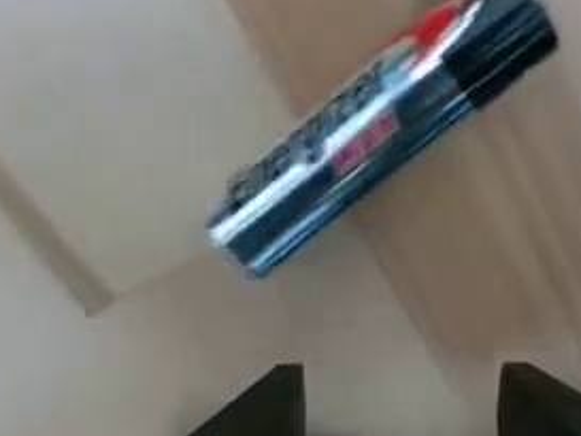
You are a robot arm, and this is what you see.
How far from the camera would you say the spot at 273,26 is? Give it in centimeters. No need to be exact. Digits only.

9

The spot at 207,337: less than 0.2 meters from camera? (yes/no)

Yes.

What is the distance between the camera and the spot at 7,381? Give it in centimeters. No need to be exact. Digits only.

11

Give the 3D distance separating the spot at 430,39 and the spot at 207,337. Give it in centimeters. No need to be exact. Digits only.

6

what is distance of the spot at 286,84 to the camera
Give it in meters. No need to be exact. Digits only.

0.09

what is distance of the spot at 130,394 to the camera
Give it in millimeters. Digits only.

114

